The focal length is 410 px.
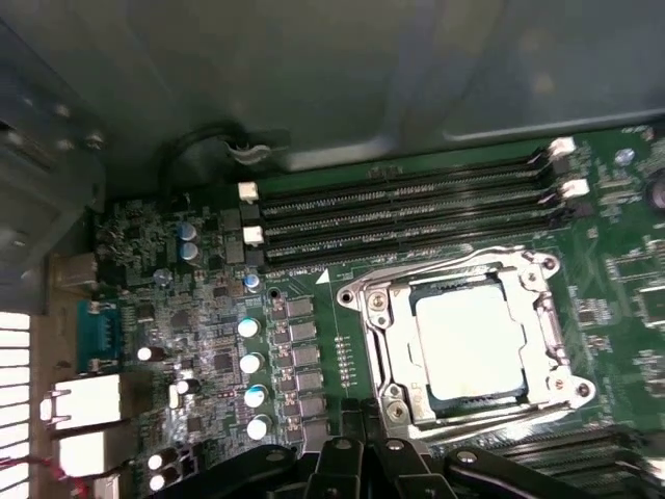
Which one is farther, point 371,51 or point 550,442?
point 550,442

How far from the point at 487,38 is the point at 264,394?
0.508ft

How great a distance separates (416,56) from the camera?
0.14m

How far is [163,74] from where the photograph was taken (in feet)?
0.42

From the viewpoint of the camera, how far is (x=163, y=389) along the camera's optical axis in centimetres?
17.7

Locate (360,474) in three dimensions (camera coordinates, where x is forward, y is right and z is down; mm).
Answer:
(95, 7, 51)

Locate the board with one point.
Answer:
(313, 322)

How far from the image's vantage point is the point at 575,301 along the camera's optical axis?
0.18 m

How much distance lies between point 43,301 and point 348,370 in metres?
0.12

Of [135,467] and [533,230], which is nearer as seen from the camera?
[135,467]

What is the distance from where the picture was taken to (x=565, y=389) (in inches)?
6.73

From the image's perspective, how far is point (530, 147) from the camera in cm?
20.0

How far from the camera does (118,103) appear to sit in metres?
0.14

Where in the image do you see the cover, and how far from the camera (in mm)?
[552, 331], 176 mm

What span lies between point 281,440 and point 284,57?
0.15 meters

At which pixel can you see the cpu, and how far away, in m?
(470, 342), 0.173 m

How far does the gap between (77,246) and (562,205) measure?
0.22 meters

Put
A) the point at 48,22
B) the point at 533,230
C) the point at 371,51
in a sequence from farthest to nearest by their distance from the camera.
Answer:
the point at 533,230, the point at 371,51, the point at 48,22

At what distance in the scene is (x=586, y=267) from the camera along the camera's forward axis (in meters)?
0.19

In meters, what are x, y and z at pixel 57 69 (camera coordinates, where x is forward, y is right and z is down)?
(0.116, -0.078, -0.053)
